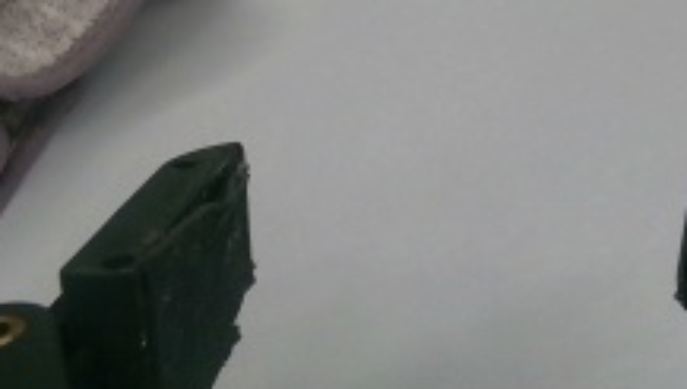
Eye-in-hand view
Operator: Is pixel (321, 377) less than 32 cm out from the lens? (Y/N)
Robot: Y.
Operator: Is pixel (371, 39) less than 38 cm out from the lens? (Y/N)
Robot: Y.
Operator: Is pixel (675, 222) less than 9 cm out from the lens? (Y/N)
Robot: N.
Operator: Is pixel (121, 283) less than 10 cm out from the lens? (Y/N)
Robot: Y.
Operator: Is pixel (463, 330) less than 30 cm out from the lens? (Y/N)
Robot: Y.
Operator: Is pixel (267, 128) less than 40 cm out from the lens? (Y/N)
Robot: Y.
